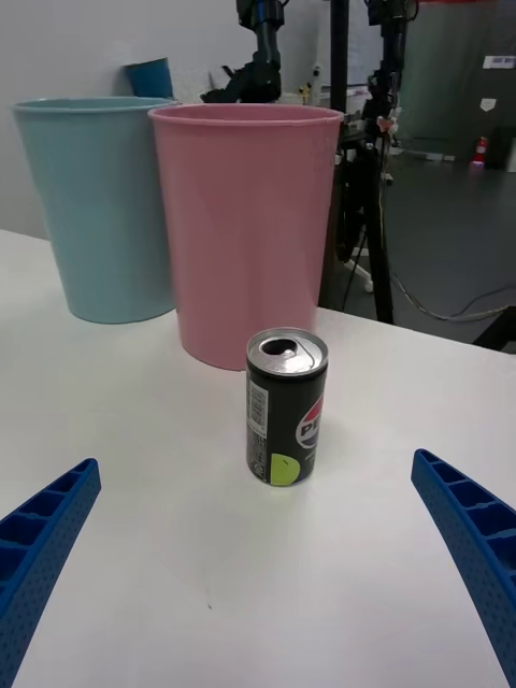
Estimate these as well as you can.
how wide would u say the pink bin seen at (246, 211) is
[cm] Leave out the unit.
13.9
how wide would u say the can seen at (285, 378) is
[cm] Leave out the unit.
4.8
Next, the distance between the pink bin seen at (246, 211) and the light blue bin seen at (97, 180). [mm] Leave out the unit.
169
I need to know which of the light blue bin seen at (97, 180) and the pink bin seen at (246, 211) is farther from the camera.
light blue bin
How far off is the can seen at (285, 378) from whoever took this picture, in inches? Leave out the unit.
9.8
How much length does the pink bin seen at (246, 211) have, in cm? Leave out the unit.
25.2
